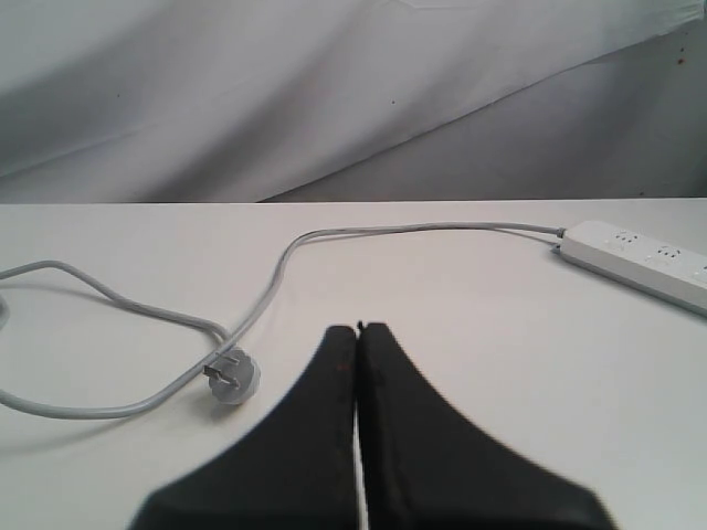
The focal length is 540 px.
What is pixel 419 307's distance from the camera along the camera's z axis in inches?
19.73

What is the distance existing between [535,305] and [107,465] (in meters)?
0.374

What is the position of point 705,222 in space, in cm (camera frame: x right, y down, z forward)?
(44.0, -2.2, 68.4)

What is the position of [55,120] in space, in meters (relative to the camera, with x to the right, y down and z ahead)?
(-0.498, -0.201, 0.923)

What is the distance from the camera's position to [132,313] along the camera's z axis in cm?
49.1

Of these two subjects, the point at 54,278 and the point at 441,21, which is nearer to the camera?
the point at 54,278

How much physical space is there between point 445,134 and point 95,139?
0.632 metres

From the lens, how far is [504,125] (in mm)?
1065

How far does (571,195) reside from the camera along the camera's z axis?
1167mm

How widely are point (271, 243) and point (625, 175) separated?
0.886 metres

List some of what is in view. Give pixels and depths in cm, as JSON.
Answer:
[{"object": "plug", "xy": [232, 375], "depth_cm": 37.3}, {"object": "power strip", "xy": [646, 261], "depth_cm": 53.5}]

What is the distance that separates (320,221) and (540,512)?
2.042 ft

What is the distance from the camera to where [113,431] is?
367 mm

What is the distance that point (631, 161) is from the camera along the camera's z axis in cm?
115.4

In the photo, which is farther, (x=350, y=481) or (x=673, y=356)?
(x=673, y=356)

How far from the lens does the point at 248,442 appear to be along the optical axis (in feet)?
0.227

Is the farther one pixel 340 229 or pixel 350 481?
pixel 340 229

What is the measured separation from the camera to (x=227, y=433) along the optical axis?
0.365 metres
